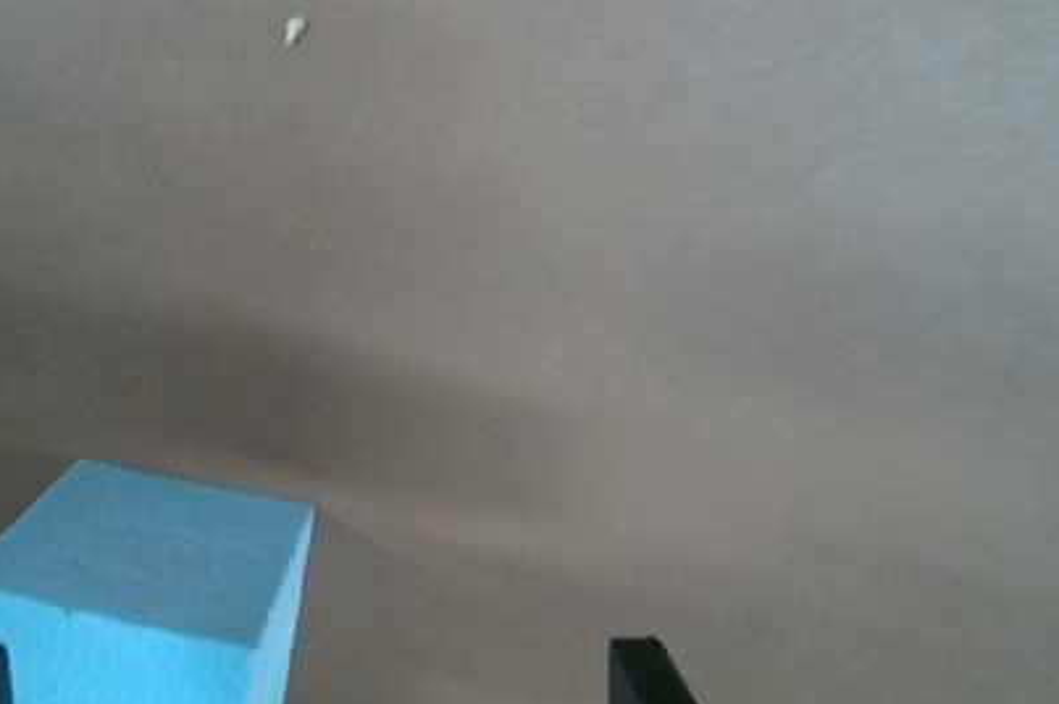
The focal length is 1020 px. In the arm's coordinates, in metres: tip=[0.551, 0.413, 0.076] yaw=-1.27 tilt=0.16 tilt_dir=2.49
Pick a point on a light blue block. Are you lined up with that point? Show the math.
Light blue block: pixel (143, 594)
Spot straight below the gripper: (373, 484)
Error right in the picture ≈ -0.036 m
Error up in the picture ≈ 0.000 m
Picture right, in the arm's axes = (cos(yaw), sin(yaw)) = (cos(-1.27), sin(-1.27)) = (0.296, -0.955)
Picture up, in the arm's axes = (-sin(yaw), cos(yaw)) = (0.955, 0.296)
Move = error right · picture right + error up · picture up = -0.036 · (0.296, -0.955) + 0.000 · (0.955, 0.296) = (-0.011, 0.034) m
Goal = tip + move = (0.551, 0.413) + (-0.011, 0.034) = (0.540, 0.447) m
Distance to move = √((-0.011)² + 0.034²) = 0.036 m
Lined up (within 0.02 m)? 0.036 ≥ 0.02, so no
